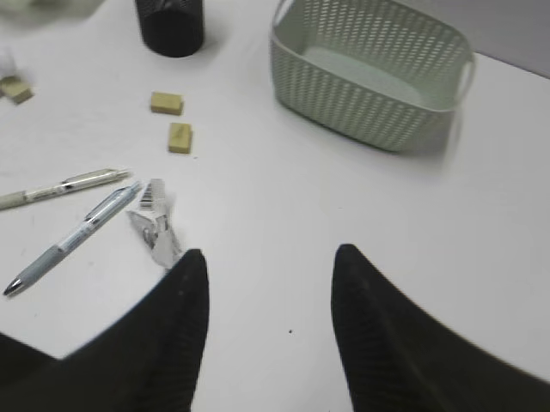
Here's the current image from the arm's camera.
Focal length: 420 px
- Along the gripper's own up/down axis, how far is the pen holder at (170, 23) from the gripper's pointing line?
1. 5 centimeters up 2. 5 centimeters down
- 1
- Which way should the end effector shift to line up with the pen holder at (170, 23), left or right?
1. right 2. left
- 2
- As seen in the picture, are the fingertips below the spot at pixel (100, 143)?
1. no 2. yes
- 2
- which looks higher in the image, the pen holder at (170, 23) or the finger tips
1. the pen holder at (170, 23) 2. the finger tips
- 1
